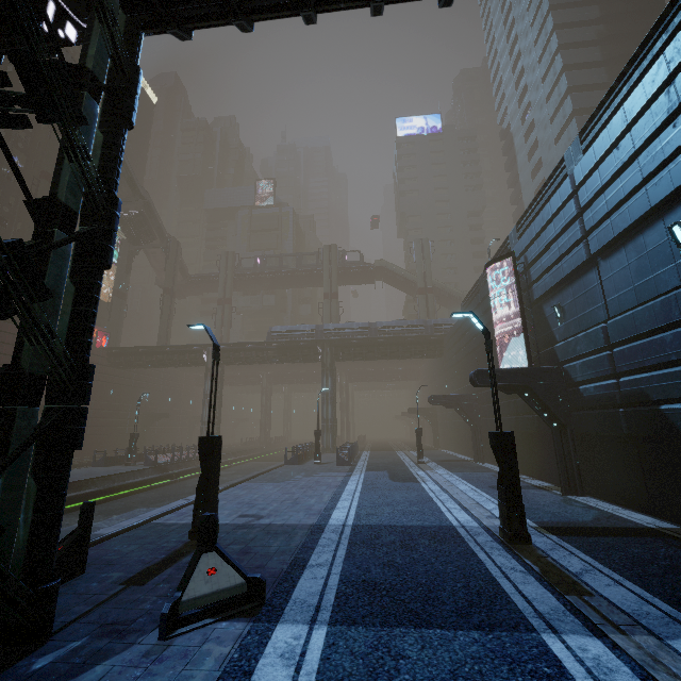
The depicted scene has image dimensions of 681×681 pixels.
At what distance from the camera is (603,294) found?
11703 millimetres

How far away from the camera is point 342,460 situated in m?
24.1

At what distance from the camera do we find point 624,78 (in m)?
10.6

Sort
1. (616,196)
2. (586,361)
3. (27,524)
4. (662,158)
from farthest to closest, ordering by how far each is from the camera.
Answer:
(586,361) > (616,196) > (662,158) > (27,524)

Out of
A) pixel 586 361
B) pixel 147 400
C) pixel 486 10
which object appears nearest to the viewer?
pixel 586 361

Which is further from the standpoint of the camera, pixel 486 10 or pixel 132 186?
pixel 486 10

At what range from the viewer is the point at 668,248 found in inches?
356

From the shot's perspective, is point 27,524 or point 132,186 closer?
point 27,524

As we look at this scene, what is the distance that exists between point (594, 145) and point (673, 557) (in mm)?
12057

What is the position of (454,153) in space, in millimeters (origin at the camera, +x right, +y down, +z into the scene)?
(24104, -39350, 71750)

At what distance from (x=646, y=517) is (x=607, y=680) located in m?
8.73

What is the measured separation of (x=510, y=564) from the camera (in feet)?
22.0

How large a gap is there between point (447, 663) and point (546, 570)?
3.56 m

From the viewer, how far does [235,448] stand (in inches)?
1895

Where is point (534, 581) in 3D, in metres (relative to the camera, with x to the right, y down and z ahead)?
(3.44, 4.27, 6.03)

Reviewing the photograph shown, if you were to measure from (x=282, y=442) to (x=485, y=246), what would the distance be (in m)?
53.5

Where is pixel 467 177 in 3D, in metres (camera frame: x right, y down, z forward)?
(26.37, -33.88, 70.62)

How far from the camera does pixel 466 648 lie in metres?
4.21

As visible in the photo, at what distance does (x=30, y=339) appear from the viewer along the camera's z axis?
4652 millimetres

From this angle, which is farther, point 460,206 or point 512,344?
point 460,206

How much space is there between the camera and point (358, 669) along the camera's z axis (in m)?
3.87

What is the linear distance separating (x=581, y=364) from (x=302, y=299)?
60.5 m

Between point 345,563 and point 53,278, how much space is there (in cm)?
752
